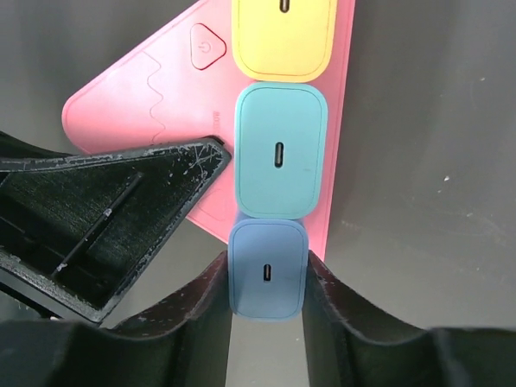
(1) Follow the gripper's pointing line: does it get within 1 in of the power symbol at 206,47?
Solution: No
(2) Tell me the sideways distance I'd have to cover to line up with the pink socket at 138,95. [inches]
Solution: left: 2.0
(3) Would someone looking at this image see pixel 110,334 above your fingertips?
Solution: No
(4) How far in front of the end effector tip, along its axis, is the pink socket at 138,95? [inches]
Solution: 1.7
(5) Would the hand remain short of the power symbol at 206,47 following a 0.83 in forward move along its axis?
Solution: Yes
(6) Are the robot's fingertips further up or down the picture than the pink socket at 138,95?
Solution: Down
